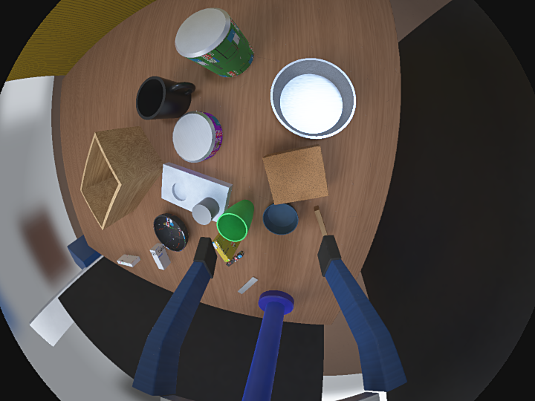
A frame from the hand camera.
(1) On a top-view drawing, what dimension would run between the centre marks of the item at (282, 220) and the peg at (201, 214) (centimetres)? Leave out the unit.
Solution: 13
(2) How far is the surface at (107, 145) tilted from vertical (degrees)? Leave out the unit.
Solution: 0
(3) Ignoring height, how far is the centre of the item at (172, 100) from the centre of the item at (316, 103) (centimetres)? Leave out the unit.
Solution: 24
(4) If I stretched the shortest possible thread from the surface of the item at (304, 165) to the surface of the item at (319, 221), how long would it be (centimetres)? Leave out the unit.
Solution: 3
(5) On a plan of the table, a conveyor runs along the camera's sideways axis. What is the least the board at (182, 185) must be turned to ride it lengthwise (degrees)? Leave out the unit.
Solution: 17
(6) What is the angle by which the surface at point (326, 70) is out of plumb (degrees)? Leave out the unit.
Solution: 4
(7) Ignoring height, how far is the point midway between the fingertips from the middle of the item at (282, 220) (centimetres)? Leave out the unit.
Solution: 7
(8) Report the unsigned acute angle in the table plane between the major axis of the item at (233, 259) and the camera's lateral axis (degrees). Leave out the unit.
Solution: 46
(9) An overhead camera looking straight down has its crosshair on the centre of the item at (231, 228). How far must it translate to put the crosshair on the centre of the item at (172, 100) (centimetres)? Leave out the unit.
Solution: 24
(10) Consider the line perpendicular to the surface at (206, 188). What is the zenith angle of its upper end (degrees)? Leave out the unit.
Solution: 0
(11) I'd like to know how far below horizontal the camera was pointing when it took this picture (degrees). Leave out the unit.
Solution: 66
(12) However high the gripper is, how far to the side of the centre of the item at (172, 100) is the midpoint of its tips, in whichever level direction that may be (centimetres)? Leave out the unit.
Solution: 25
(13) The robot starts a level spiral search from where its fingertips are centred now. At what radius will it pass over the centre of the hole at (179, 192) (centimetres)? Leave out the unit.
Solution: 20
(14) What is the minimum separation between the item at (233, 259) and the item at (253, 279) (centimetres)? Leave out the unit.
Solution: 6
